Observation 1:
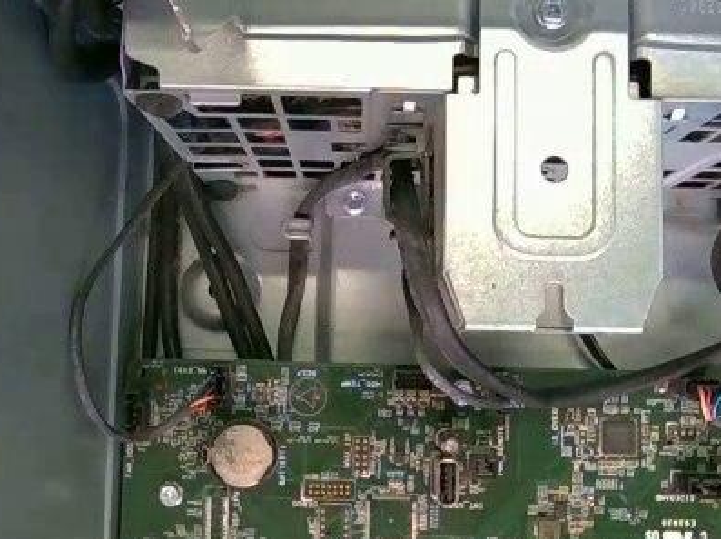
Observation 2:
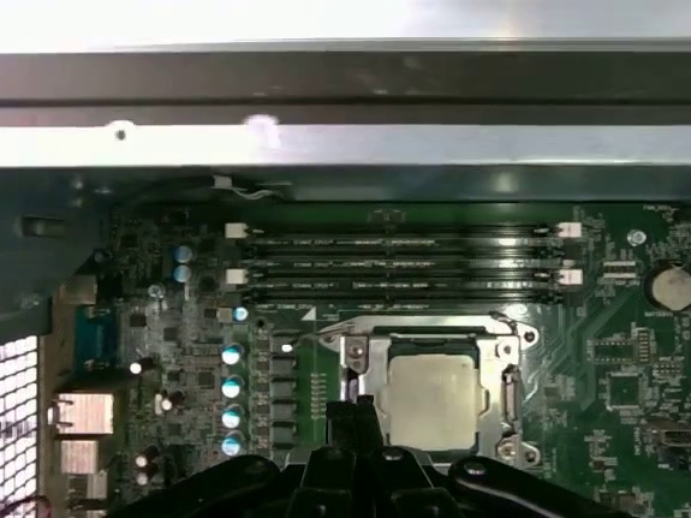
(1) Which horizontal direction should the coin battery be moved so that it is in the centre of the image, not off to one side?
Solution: left
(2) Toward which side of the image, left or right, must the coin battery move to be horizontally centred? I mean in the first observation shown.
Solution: right
